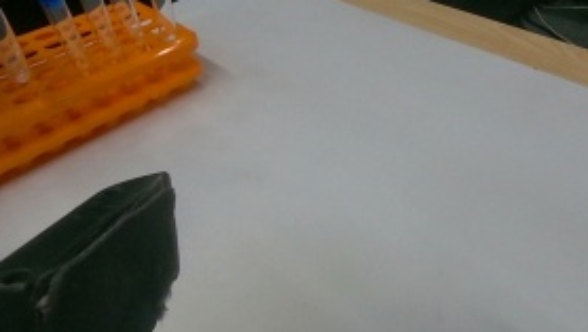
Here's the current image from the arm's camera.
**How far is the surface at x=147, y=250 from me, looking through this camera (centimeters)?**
Approx. 7.7 cm

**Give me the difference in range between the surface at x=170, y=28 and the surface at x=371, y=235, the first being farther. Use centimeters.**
Approx. 12.2 cm

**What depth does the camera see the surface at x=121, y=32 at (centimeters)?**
Approx. 41.4 cm

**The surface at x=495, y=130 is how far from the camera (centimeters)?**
Approx. 32.4 cm

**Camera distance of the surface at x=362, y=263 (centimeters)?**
Approx. 25.8 cm

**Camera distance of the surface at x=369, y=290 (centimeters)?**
Approx. 24.4 cm

